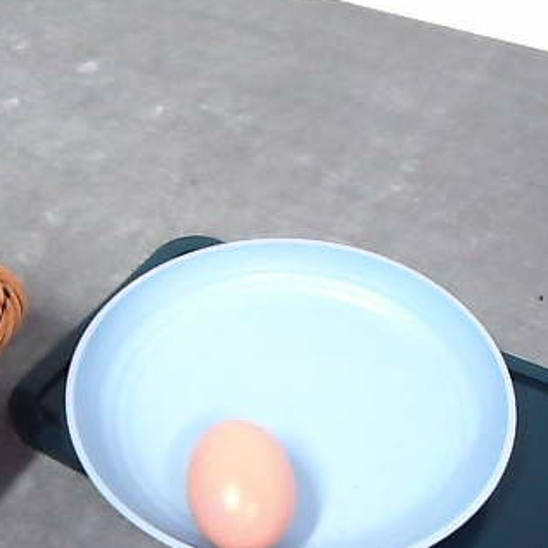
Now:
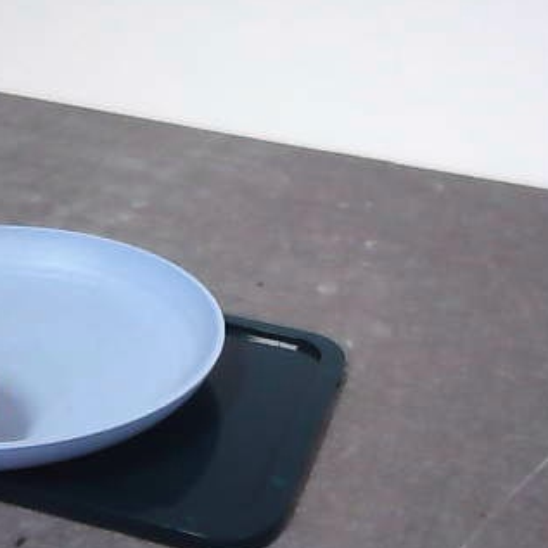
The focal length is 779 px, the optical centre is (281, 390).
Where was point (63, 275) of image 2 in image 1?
[342, 296]
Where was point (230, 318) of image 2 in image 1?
[512, 363]
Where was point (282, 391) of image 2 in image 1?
out of view
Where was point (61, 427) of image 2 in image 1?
[348, 508]
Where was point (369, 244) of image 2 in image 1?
out of view
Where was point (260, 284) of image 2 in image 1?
[541, 298]
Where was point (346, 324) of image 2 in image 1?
out of view
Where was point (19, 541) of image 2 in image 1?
out of view
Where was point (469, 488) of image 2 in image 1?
out of view
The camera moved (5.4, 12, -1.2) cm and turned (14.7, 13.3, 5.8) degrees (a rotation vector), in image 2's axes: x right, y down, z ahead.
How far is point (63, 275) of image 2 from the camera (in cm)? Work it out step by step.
In image 1: (342, 296)
Lens distortion: small
Corrected for the turn = (342, 296) rotated by (-14.7, -13.3, -5.8) degrees = (160, 501)
Parallax in y = 501 − 275 = 226 px
Pixels from centre = 501 − 390 = 111 px
Depth = (focal length × move down − pixels from centre × move ahead) ÷ parallax = (779 × 12 − 111 × (-1.2)) ÷ 226 = (9348 − (-133.2)) ÷ 226 = 9481.2 ÷ 226 = 42.0 cm
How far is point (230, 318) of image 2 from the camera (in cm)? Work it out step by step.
In image 1: (512, 363)
Lens distortion: small
Corrected for the turn = (512, 363) rotated by (-14.7, -13.3, -5.8) degrees = (333, 549)
Parallax in y = 549 − 318 = 231 px
Pixels from centre = 549 − 390 = 159 px
Depth = (focal length × move down − pixels from centre × move ahead) ÷ parallax = (779 × 12 − 159 × (-1.2)) ÷ 231 = (9348 − (-190.8)) ÷ 231 = 9538.8 ÷ 231 = 41.3 cm
